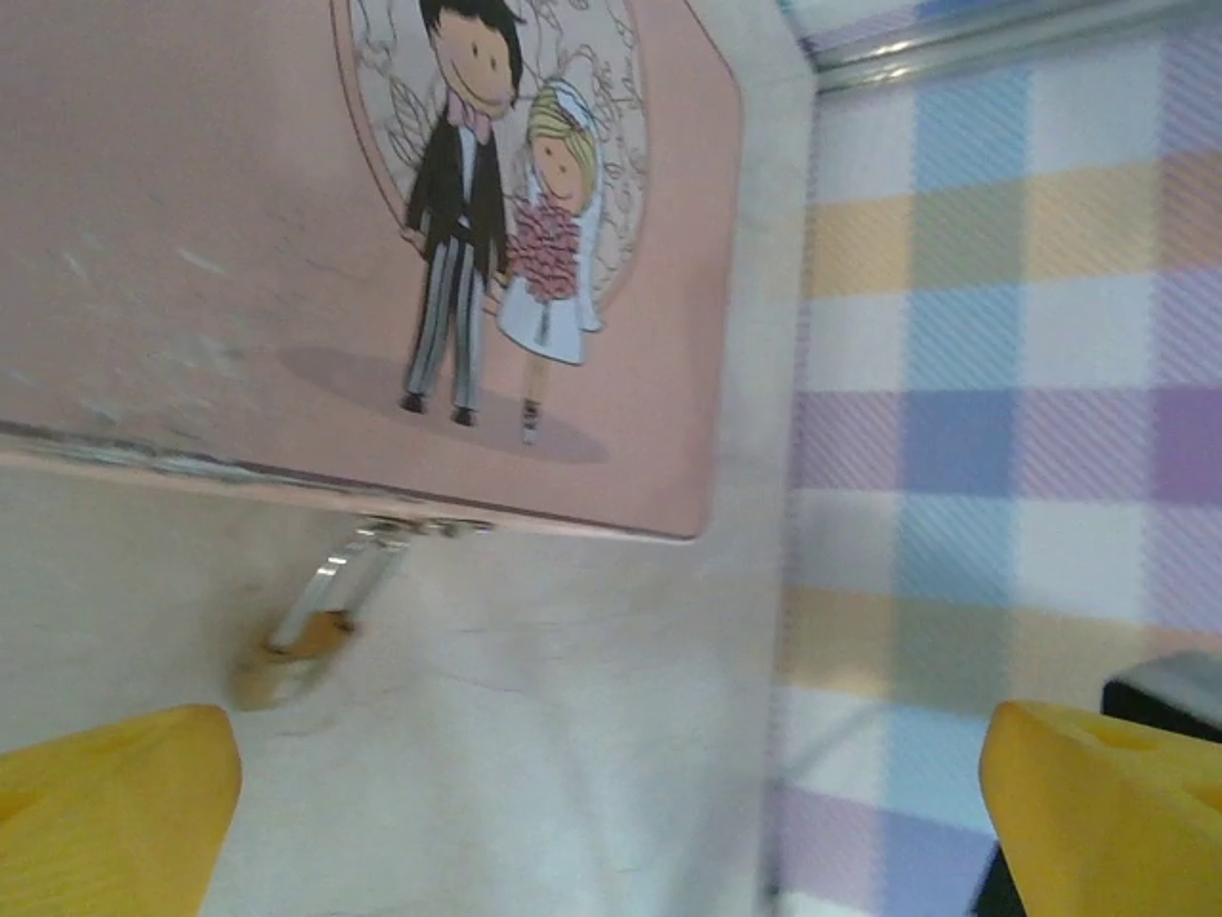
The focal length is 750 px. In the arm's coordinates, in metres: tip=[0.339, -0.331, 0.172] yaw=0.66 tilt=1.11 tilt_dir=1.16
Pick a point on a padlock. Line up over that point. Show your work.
Padlock: at (308, 631)
Going straight down, the gripper lands at: (24, 620)
Error right in the picture ≈ 0.058 m
Error up in the picture ≈ -0.012 m
Picture right, in the arm's axes = (cos(yaw), sin(yaw)) = (cos(0.66), sin(0.66)) = (0.790, 0.613)
Picture up, in the arm's axes = (-sin(yaw), cos(yaw)) = (-0.613, 0.790)
Move = error right × picture right + error up × picture up = 0.058 × (0.790, 0.613) + (-0.012) × (-0.613, 0.790) = (0.053, 0.026) m
New position = tip + move = (0.339, -0.331) + (0.053, 0.026) = (0.392, -0.305) m
Length of the move = √(0.053² + 0.026²) = 0.059 m
Lined up before moving (within 0.02 m)? 0.059 ≥ 0.02, so no
